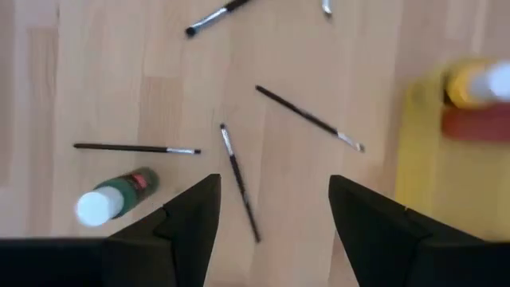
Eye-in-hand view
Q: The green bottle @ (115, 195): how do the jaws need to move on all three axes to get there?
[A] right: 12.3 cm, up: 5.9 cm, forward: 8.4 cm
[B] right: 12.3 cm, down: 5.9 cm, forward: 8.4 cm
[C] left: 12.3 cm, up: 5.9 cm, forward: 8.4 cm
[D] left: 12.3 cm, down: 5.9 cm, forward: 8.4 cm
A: D
